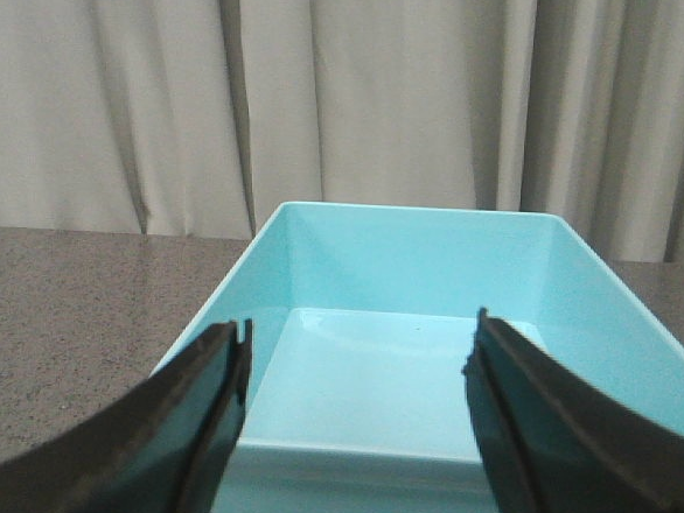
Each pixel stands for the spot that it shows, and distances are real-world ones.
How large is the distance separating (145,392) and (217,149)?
1.980ft

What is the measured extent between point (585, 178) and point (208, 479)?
663 mm

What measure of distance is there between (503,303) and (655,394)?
22.5cm

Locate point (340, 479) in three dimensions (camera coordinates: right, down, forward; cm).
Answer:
(-0.1, 7.9, 20.9)

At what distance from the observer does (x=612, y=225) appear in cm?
68.3

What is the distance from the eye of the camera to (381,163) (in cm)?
67.1

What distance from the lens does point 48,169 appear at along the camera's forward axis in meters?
0.701

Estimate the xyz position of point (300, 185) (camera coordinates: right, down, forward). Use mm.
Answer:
(-49, -83, 671)

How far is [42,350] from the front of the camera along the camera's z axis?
464mm

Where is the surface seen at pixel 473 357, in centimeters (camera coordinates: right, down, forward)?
(2.7, 2.0, 11.8)

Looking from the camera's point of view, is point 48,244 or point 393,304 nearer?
point 393,304

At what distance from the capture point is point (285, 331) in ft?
1.598

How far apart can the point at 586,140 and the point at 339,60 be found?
29.7 cm

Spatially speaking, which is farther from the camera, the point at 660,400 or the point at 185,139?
the point at 185,139

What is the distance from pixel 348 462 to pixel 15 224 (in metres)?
0.684

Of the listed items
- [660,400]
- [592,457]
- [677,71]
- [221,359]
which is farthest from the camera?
[677,71]

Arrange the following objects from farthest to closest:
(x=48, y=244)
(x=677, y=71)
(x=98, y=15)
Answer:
1. (x=48, y=244)
2. (x=98, y=15)
3. (x=677, y=71)

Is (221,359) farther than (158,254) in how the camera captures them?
No

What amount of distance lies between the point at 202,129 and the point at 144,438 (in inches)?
24.28

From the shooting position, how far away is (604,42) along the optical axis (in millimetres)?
610

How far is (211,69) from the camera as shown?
0.627 metres

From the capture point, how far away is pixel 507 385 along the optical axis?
0.330ft

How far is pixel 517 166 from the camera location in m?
0.645
